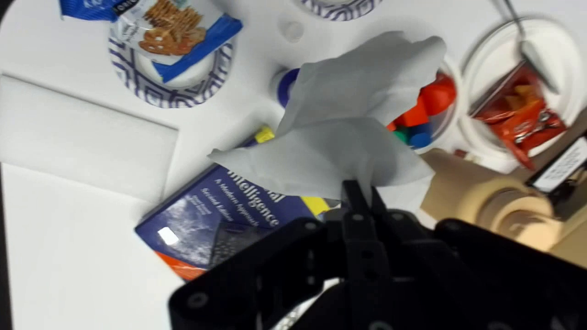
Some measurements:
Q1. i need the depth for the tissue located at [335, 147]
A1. 7 inches

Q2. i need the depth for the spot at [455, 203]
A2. 15 inches

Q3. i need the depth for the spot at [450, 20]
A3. 20 inches

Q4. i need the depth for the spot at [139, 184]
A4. 20 inches

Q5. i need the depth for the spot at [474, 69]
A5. 21 inches

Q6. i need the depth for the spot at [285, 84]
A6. 14 inches

